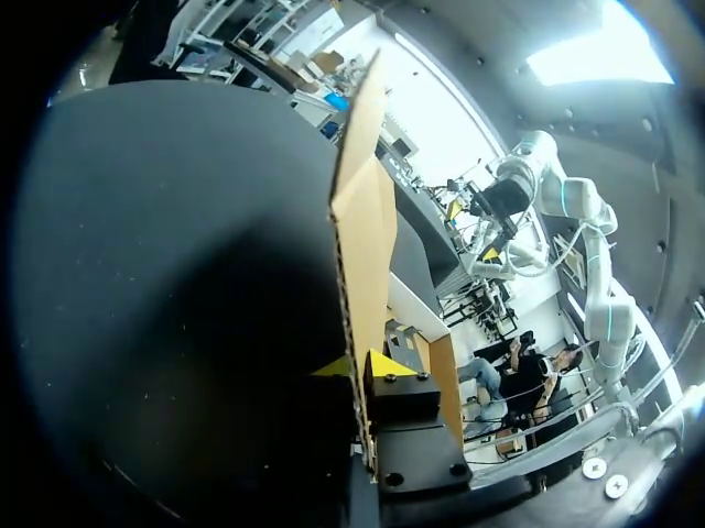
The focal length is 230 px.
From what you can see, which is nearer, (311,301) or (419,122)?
(311,301)

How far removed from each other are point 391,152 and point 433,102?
1.486 meters

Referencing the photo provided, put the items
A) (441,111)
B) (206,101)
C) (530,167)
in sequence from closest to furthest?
(206,101), (530,167), (441,111)

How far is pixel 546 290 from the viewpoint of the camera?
4467 mm

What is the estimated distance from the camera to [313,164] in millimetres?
402

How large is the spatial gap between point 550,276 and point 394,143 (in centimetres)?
477.4

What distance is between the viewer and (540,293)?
4529 mm

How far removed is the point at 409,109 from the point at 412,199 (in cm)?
378.7

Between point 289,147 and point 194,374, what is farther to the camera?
point 289,147

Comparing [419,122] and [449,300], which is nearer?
[449,300]

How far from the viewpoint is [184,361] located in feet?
0.315

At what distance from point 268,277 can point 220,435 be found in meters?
0.129

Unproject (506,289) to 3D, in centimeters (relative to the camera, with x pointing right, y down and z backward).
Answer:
(292.4, 36.3, -408.3)

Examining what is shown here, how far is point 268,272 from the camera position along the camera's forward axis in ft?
0.611

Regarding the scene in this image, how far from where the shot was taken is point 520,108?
2.677m

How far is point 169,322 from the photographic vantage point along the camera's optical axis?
9.9cm

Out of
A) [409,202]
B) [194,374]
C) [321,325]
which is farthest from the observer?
[409,202]

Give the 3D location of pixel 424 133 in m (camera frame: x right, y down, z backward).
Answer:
(1.219, -2.729, -3.868)

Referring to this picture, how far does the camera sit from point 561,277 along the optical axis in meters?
4.214

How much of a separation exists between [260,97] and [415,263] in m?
0.568

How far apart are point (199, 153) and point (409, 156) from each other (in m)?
4.571

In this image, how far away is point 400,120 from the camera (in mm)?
3792

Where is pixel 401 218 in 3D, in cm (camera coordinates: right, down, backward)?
(11.7, -16.3, -68.3)
